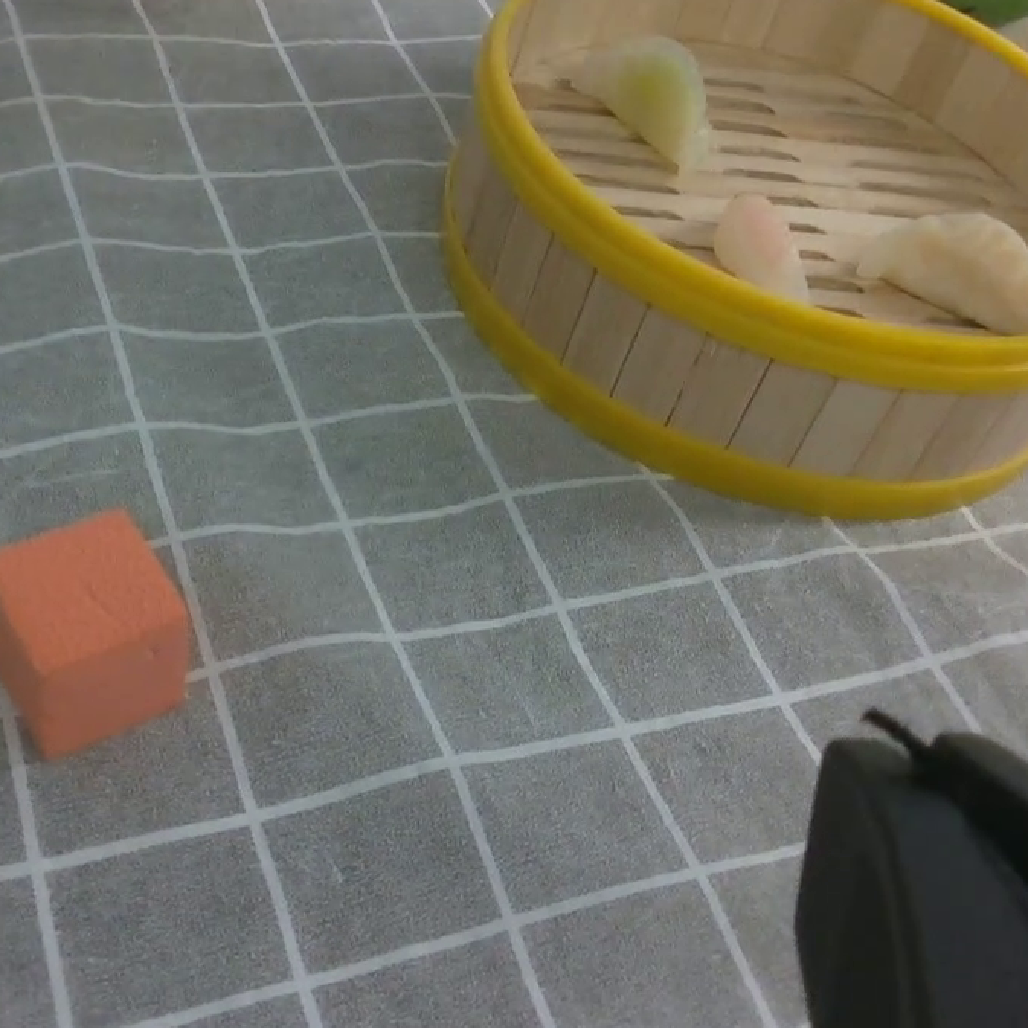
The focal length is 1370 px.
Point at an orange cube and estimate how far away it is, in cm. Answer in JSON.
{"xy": [83, 610], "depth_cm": 30.1}
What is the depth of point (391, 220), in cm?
47.5
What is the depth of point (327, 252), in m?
0.456
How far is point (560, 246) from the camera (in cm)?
38.9
